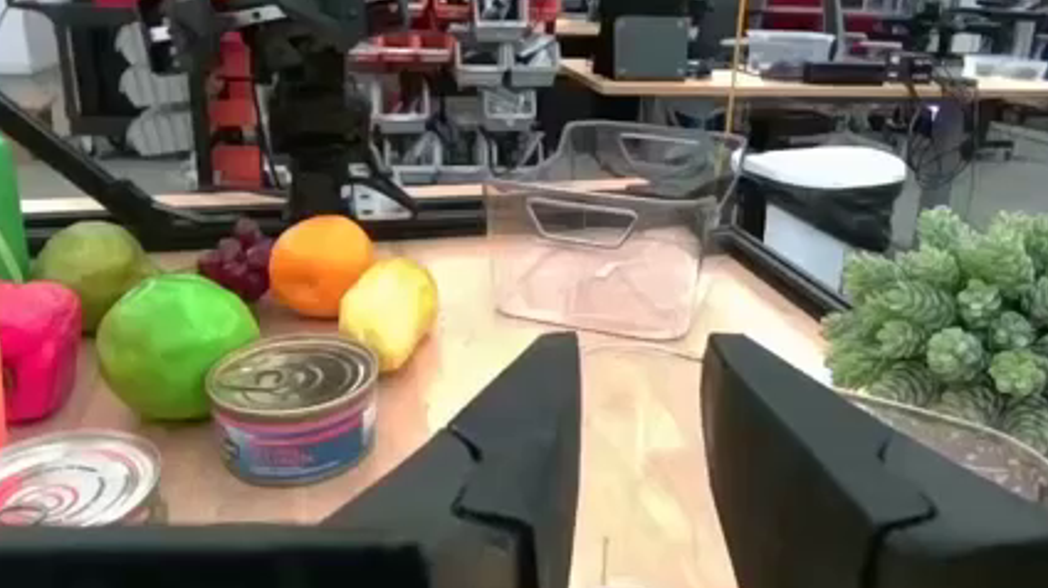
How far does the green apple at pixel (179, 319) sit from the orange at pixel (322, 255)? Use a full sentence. As the crow flies, the orange at pixel (322, 255) to the green apple at pixel (179, 319) is 14.3 centimeters.
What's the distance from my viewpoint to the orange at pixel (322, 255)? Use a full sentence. Seen from the camera, the orange at pixel (322, 255) lies at a depth of 55.8 centimeters.
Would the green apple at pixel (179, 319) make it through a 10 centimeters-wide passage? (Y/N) Y
